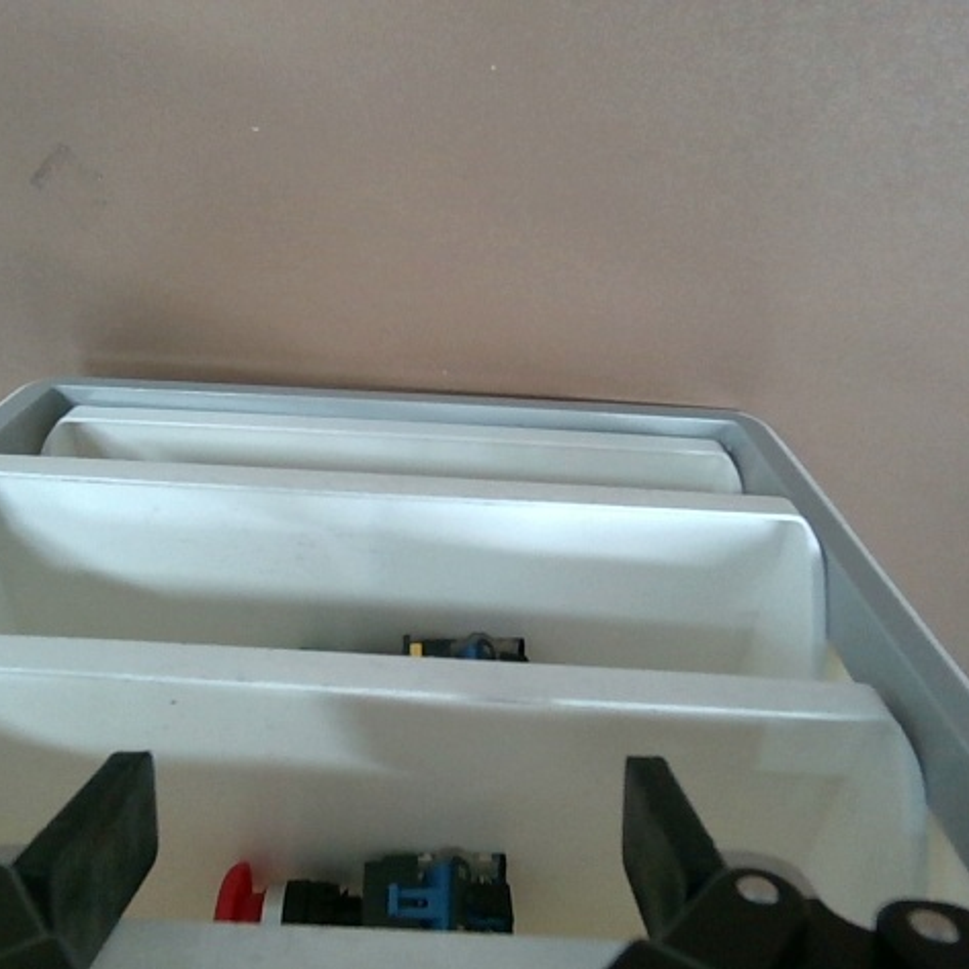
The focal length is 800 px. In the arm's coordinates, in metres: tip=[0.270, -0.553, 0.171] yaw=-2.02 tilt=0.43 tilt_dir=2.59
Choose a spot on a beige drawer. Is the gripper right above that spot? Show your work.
Beige drawer: at (375, 707)
Going straight down, the gripper lands at: (390, 800)
Error right in the image ≈ -0.005 m
Error up in the image ≈ 0.005 m
Image right, in the arm's axes = (cos(yaw), sin(yaw)) = (cos(-2.02), sin(-2.02)) = (-0.434, -0.901)
Image up, in the arm's axes = (-sin(yaw), cos(yaw)) = (0.901, -0.434)
Move = error right × image right + error up × image up = -0.005 × (-0.434, -0.901) + 0.005 × (0.901, -0.434) = (0.007, 0.002) m
Target = tip + move = (0.270, -0.553) + (0.007, 0.002) = (0.277, -0.551) m
Distance to move = √(0.007² + 0.002²) = 0.007 m
Lined up (within 0.02 m)? 0.007 < 0.02, so yes
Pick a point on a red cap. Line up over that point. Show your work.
Red cap: at (236, 896)
Going straight down, the gripper lands at: (390, 800)
Error right in the image ≈ -0.047 m
Error up in the image ≈ -0.062 m
Image right, in the arm's axes = (cos(yaw), sin(yaw)) = (cos(-2.02), sin(-2.02)) = (-0.434, -0.901)
Image up, in the arm's axes = (-sin(yaw), cos(yaw)) = (0.901, -0.434)
Move = error right × image right + error up × image up = -0.047 × (-0.434, -0.901) + (-0.062) × (0.901, -0.434) = (-0.035, 0.069) m
Target = tip + move = (0.270, -0.553) + (-0.035, 0.069) = (0.235, -0.484) m
Distance to move = √((-0.035)² + 0.069²) = 0.077 m
Lined up to begin with (within 0.02 m)? 0.077 ≥ 0.02, so no
